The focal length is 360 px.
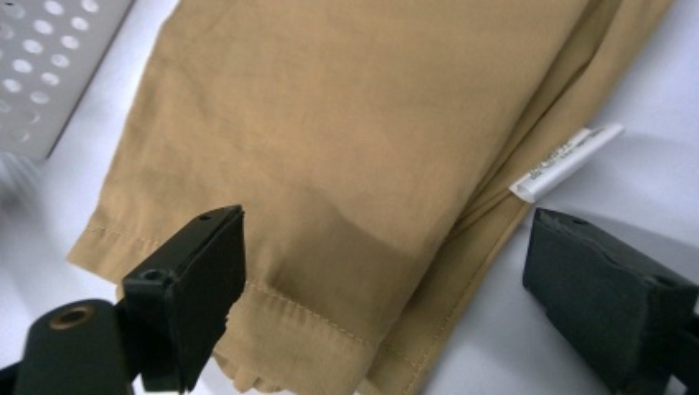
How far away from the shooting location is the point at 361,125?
0.388 feet

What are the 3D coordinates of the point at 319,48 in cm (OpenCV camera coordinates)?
(-1.2, -5.8, 13.9)

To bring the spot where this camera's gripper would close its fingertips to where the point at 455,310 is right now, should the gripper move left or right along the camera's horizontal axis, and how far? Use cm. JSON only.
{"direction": "right", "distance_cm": 2.2}

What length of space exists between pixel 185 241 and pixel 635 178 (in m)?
0.116

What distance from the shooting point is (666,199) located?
0.093 metres

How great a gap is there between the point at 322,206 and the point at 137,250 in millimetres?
77

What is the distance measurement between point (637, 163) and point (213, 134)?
0.476 feet

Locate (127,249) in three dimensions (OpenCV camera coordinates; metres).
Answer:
(-0.085, 0.020, 0.137)

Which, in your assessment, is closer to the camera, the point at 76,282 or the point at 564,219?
the point at 564,219

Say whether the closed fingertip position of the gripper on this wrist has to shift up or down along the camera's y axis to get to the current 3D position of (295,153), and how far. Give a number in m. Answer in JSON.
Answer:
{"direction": "up", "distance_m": 0.022}

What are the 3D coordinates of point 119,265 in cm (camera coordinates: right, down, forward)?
(-8.8, 2.6, 13.6)

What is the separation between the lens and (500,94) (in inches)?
3.85

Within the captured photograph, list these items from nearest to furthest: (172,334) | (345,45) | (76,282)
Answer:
(172,334) < (345,45) < (76,282)

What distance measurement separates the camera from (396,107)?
0.114 metres

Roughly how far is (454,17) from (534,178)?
0.059 metres

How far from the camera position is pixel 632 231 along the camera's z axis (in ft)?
0.311

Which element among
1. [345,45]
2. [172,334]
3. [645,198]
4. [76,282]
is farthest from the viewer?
[76,282]

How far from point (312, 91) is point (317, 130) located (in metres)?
0.017

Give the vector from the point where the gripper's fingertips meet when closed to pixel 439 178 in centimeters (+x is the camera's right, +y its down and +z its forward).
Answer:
(1.6, -1.2, -1.4)

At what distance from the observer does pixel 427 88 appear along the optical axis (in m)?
0.110

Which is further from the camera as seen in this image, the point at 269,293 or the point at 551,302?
the point at 269,293

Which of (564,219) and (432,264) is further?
(432,264)

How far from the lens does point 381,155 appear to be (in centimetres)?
11.0

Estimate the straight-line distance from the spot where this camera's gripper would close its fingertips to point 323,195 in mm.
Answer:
19

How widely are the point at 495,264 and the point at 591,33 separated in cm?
7.1

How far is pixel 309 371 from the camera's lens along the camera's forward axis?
0.096 m

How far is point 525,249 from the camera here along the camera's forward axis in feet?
0.347
